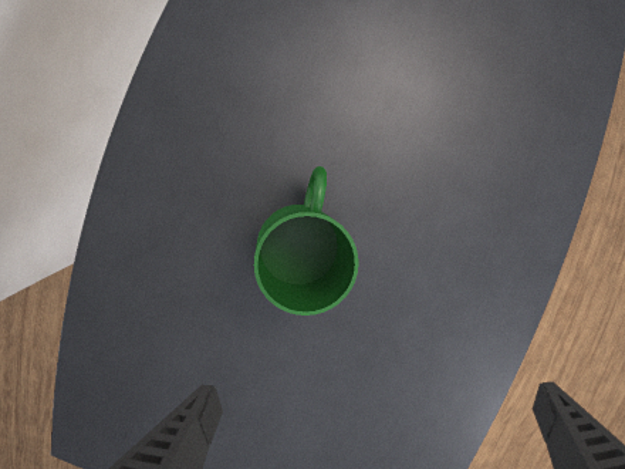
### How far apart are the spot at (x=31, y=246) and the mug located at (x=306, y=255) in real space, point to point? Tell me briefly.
About 74.2 cm apart.

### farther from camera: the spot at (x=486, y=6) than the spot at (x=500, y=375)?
no

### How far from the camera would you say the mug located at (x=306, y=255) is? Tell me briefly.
I'd say 41.1 cm.

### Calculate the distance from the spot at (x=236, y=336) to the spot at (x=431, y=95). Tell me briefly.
About 31.2 cm.

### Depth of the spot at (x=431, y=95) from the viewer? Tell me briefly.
I'd estimate 40.6 cm.

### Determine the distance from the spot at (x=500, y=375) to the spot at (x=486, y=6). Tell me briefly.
Just about 43.3 cm.

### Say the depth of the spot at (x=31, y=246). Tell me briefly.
81.5 cm, roughly.

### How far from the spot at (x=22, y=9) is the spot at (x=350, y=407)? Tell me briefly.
Roughly 71.8 cm.

